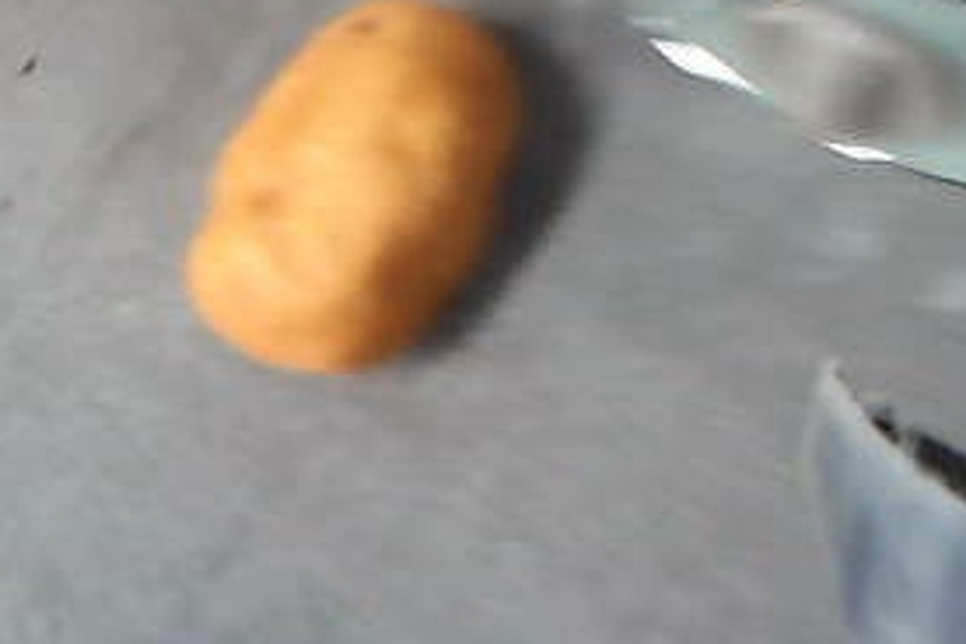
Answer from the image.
| the orange-brown potato at 358,176 grasp width | 61 mm |
| the orange-brown potato at 358,176 z-depth | 339 mm |
| the orange-brown potato at 358,176 length estimate | 92 mm |
